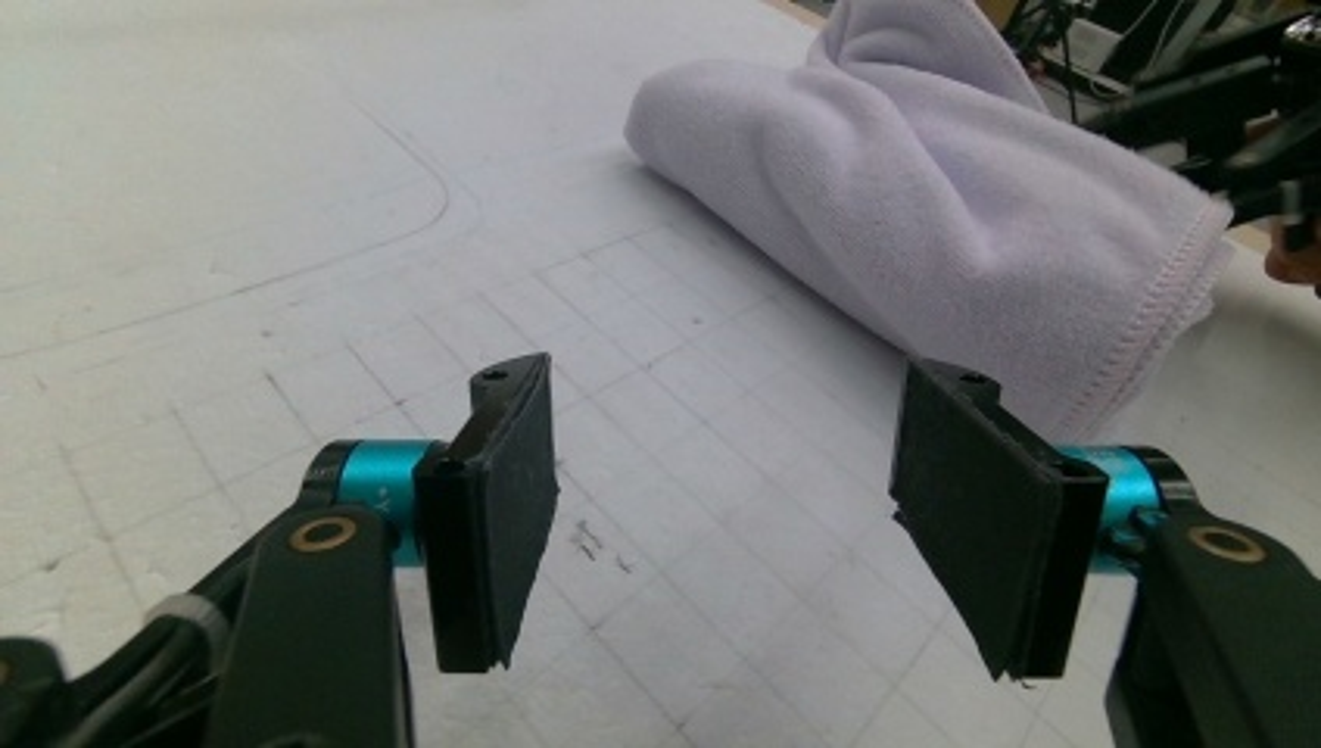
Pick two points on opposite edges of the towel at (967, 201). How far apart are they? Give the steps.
Real span ≈ 14.6 cm
Opposite edges: (790, 69), (1167, 350)
Span in the image = √((1167 - 790)² + (350 - 69)²) = 470 px
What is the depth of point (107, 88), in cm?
22.9
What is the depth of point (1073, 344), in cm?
17.6
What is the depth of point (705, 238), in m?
0.24
